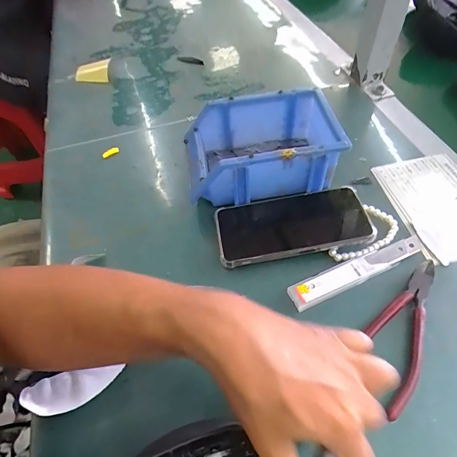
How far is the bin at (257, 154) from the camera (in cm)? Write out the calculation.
Endpoints: (188, 165), (351, 142)
Physical size ≈ 20.3 cm
Apparent size = √((351 - 188)² + (165 - 142)²) = 165 px
Focal length ≈ 340 px
Distance = focal length × physical size / apparent size = 340 × 20.3 / 165 = 41.8 cm
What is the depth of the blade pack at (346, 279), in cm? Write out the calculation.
Endpoints: (292, 301), (418, 240)
Physical size ≈ 14.3 cm
Apparent size = √((418 - 292)² + (301 - 240)²) = 140 px
Distance = focal length × physical size / apparent size = 340 × 14.3 / 140 = 34.7 cm
